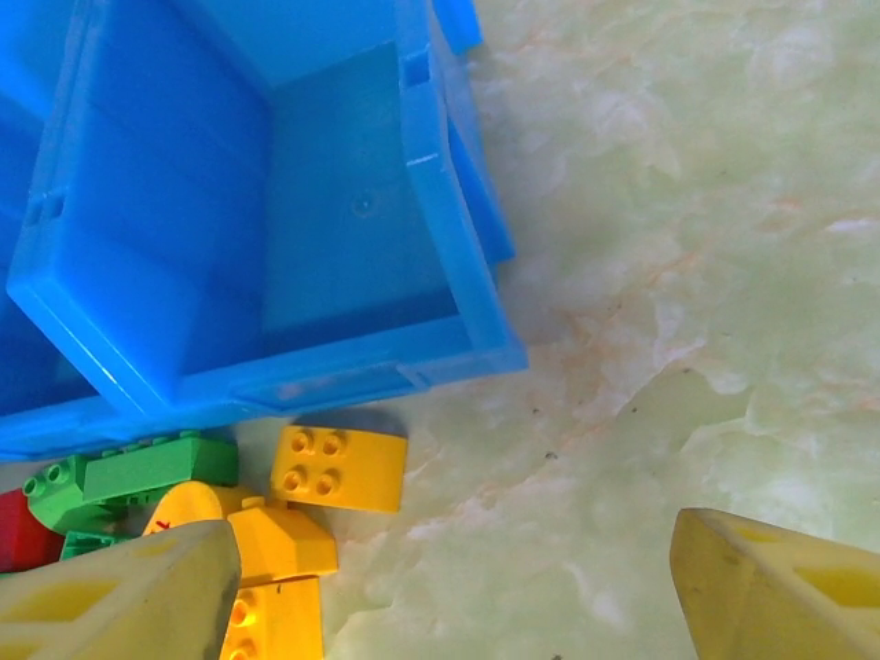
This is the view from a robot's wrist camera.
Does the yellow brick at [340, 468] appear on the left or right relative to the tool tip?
Left.
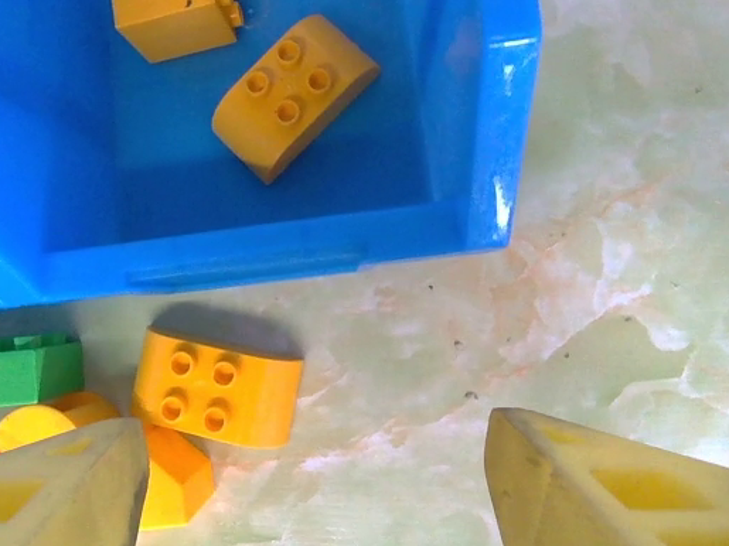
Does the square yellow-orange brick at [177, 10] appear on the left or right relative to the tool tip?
Left.
